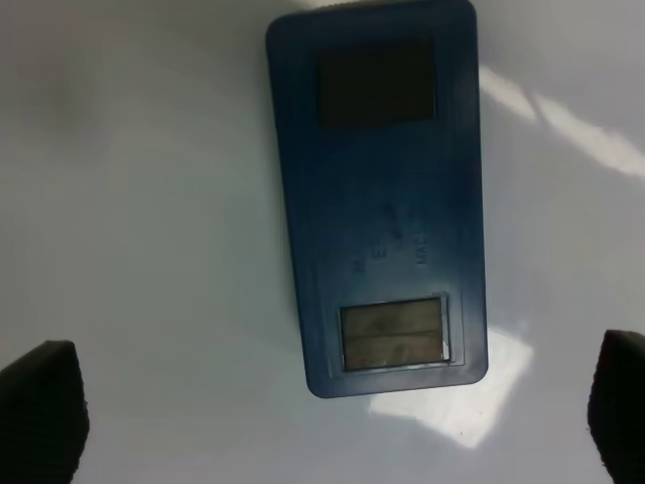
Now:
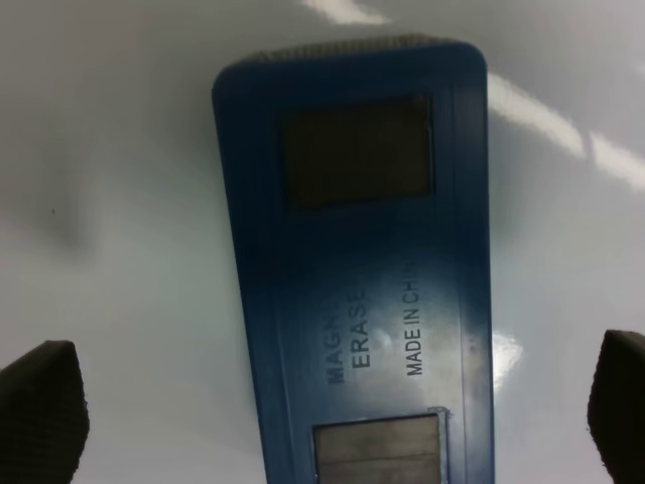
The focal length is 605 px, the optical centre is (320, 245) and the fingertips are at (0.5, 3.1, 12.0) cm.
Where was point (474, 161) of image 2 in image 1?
[468, 94]
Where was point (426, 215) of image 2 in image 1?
[430, 137]
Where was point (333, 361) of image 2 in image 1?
[356, 253]
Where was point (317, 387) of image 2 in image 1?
[344, 275]
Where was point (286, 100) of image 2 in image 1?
[323, 41]
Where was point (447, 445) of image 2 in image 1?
[448, 323]
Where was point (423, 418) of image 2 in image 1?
[428, 302]
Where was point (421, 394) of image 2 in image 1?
[427, 281]
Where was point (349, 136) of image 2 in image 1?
[370, 70]
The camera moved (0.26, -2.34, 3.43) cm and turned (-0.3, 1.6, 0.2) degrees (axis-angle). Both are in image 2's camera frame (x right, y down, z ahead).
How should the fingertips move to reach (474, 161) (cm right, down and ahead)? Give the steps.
Match in image 1: (468, 94)
Lens distortion: small
Corrected for the turn = (468, 94) rotated by (0.3, -1.6, -0.2) degrees = (450, 91)
Parallax in y = 91 - 161 = -70 px
Pixels from centre = 91 - 245 = -154 px
Depth = (focal length × move down - pixels from centre × move ahead) / parallax = (605 × (-2.34) - (-154) × 3.43) / (-70) = (-1415.7 - (-528.22)) / (-70) = -887.48 / (-70) = 12.7 cm
Right of the camera = (x - centre x) × depth / focal length = (474 - 320) × 12.7 / 605 = 3.2 cm
Down from the camera = (y - centre y) × depth / focal length = (161 - 245) × 12.7 / 605 = -1.8 cm
From the fingertips = (right, down, depth) - fingertips = (3.2, -1.8, 12.7) - (0.5, 3.1, 12.0) = (2.7, -4.9, 0.7) cm
Between the fingers? no
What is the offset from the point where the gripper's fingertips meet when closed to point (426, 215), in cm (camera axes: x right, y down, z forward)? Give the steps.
Match in image 1: (430, 137)
Lens distortion: small
Corrected for the turn = (430, 137) rotated by (0.3, -1.6, -0.2) degrees = (412, 134)
Parallax in y = 134 - 215 = -81 px
Pixels from centre = 134 - 245 = -111 px
Depth = (focal length × move down - pixels from centre × move ahead) / parallax = (605 × (-2.34) - (-111) × 3.43) / (-81) = (-1415.7 - (-380.73)) / (-81) = -1034.97 / (-81) = 12.8 cm
Right of the camera = (x - centre x) × depth / focal length = (426 - 320) × 12.8 / 605 = 2.2 cm
Down from the camera = (y - centre y) × depth / focal length = (215 - 245) × 12.8 / 605 = -0.6 cm
From the fingertips = (right, down, depth) - fingertips = (2.2, -0.6, 12.8) - (0.5, 3.1, 12.0) = (1.7, -3.7, 0.8) cm
Between the fingers? no
